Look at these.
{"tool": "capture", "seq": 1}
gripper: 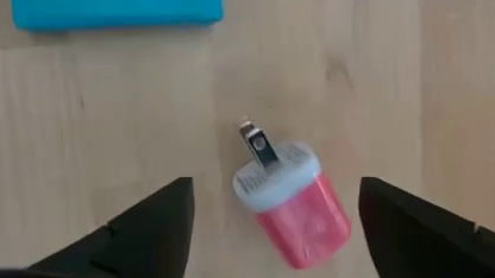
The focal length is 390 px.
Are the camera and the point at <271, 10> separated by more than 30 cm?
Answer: no
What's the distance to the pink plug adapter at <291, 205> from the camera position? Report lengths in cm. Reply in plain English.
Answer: Its depth is about 12.8 cm.
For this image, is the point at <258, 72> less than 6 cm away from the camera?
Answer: no
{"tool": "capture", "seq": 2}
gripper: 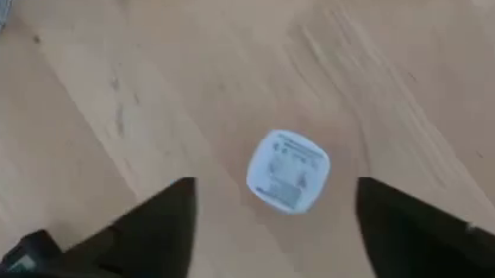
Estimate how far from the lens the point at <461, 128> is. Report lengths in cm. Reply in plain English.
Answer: Roughly 17.3 cm.
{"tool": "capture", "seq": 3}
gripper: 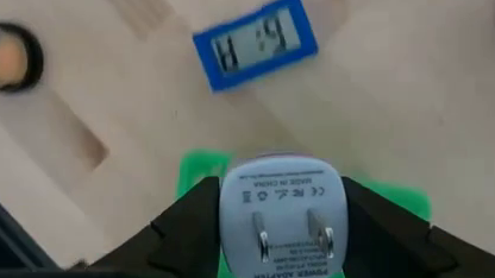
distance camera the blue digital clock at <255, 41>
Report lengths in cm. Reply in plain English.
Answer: 21.2 cm, roughly.
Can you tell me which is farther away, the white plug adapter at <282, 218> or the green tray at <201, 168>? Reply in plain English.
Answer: The green tray sits farther back.
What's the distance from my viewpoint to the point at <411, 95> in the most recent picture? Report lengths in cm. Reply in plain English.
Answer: The camera is 21.8 cm from the point at <411, 95> in the most recent picture.
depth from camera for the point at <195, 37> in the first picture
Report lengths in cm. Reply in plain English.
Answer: It's roughly 14.1 cm from the lens.
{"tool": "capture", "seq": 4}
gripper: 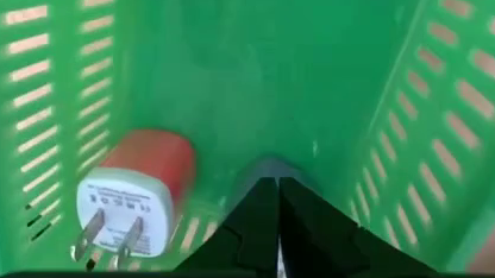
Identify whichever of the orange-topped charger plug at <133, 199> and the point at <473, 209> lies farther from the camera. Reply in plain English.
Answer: The more distant is the orange-topped charger plug at <133, 199>.
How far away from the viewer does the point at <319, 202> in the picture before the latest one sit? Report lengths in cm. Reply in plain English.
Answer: It's roughly 9.4 cm from the lens.
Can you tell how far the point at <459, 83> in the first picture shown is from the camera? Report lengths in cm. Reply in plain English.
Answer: Maybe 18.3 cm.
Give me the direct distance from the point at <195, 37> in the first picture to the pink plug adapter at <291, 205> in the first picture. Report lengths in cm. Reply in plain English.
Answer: It comes to 6.9 cm.
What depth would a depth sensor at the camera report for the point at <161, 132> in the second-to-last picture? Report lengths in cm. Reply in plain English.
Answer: Around 24.6 cm.
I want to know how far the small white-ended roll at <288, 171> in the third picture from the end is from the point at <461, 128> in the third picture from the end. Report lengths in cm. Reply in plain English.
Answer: They're about 8.3 cm apart.
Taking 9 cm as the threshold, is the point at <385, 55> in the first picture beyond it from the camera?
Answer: yes
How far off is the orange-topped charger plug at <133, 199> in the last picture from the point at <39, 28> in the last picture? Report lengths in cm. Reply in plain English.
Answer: It's about 5.8 cm.
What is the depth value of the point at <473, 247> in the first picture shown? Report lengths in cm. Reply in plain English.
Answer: It's roughly 6.7 cm from the lens.
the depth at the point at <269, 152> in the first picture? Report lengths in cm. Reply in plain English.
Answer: About 13.8 cm from the camera.
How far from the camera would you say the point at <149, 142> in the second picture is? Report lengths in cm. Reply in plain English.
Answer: I'd say 18.5 cm.
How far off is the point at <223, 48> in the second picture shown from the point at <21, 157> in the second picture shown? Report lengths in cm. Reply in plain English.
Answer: That's roughly 11.5 cm.
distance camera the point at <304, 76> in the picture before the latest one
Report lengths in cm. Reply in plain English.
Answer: 22.5 cm.
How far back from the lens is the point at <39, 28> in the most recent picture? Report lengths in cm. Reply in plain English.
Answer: 9.7 cm.
